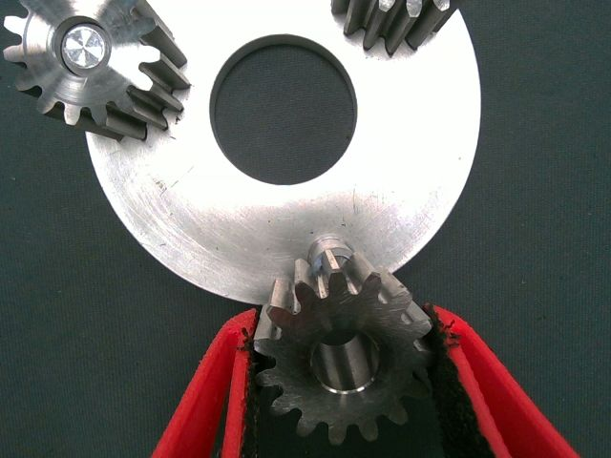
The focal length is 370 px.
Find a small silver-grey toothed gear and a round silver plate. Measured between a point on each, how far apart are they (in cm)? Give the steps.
Small silver-grey toothed gear: pixel (102, 61), depth ≈ 9.6 cm
Round silver plate: pixel (230, 231), depth ≈ 12.8 cm
Difference across the image ≈ 5.2 cm
Depth difference = 12.8 − 9.6 = 3.2 cm
Total distance = √(difference across the image² + depth difference²) = √(5.2² + 3.2²) = 6.1 cm
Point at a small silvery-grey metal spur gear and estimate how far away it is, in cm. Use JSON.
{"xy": [399, 21], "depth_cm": 10.4}
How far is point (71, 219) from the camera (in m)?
0.13
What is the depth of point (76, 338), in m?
0.14
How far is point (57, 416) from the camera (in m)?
0.14
